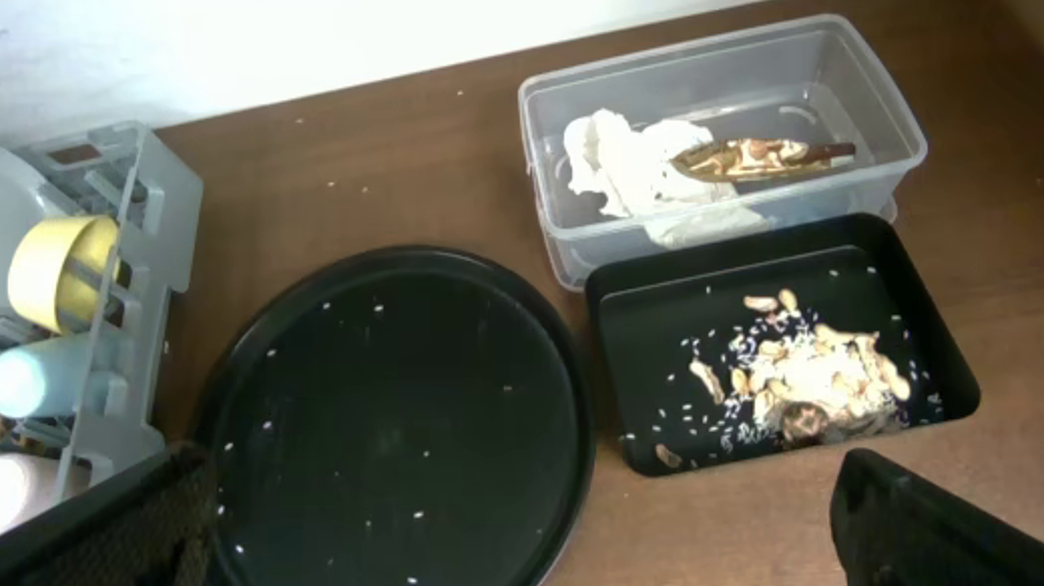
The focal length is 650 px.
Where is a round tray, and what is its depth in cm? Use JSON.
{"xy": [394, 430], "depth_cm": 56.7}
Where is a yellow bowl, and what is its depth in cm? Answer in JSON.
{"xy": [65, 239], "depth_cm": 57.4}
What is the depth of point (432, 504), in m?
0.53
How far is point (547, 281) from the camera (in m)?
0.62
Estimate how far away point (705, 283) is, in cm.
59.6
